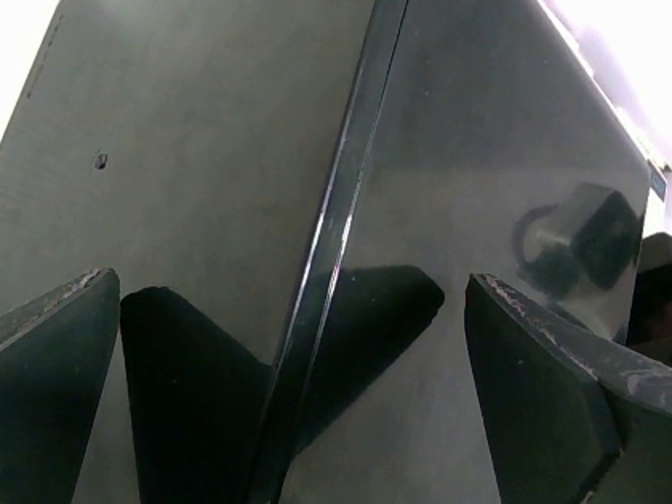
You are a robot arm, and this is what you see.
- range to the spot at x=2, y=32: 9.4 inches
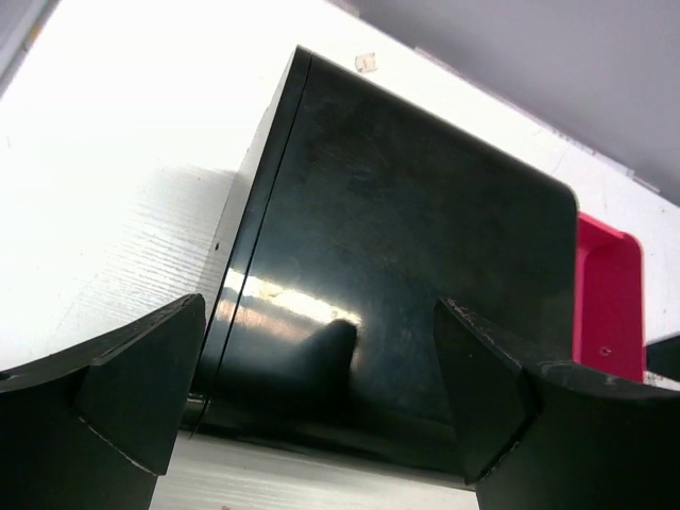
- range to the spot at x=460, y=350: 4.6 inches
